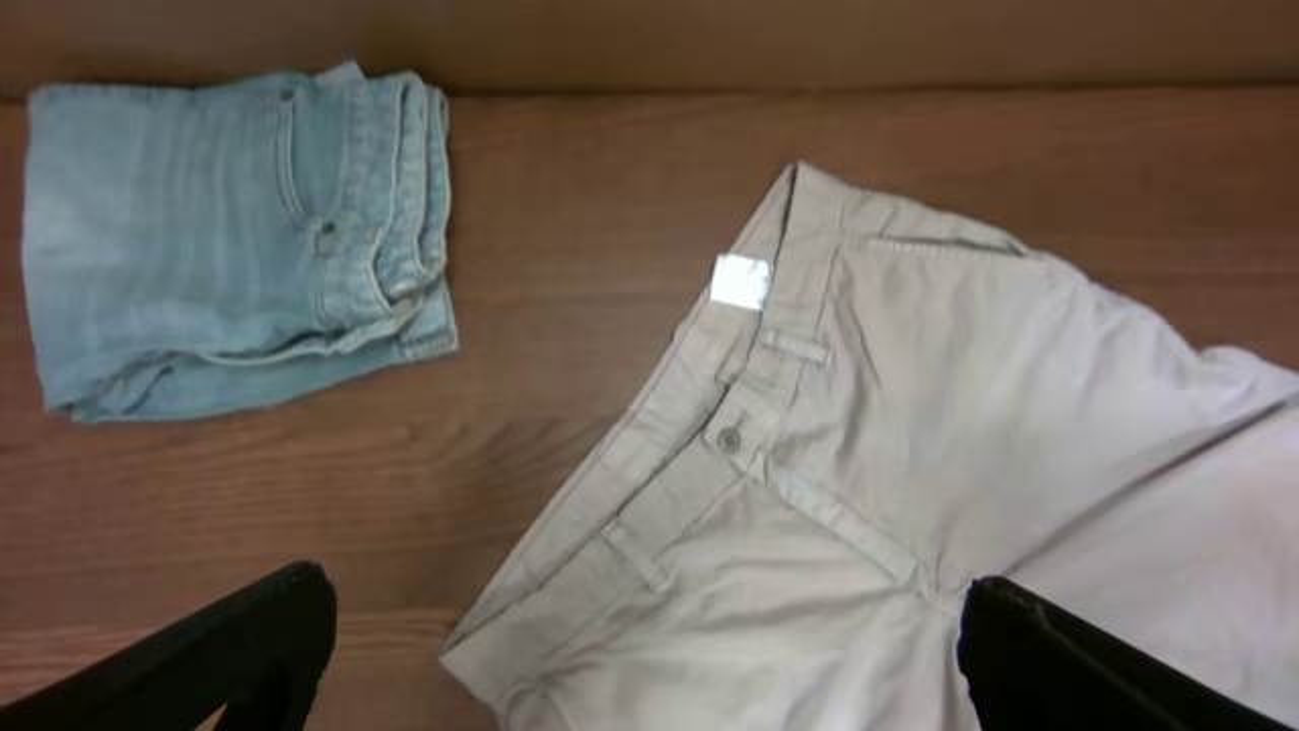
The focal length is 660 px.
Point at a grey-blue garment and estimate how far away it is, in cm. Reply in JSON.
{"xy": [240, 202], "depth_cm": 44.4}
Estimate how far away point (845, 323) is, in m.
0.496
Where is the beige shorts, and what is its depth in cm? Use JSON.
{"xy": [926, 429], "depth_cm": 48.3}
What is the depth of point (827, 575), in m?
0.457
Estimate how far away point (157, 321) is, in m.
0.405
